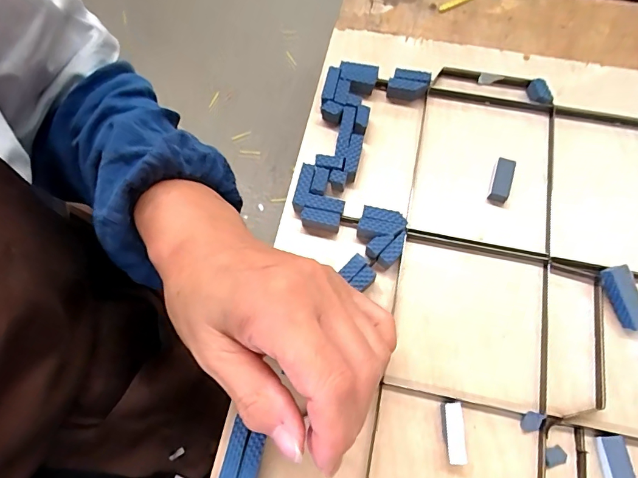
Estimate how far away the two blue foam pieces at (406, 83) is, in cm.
30.3
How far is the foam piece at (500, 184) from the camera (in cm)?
27.8
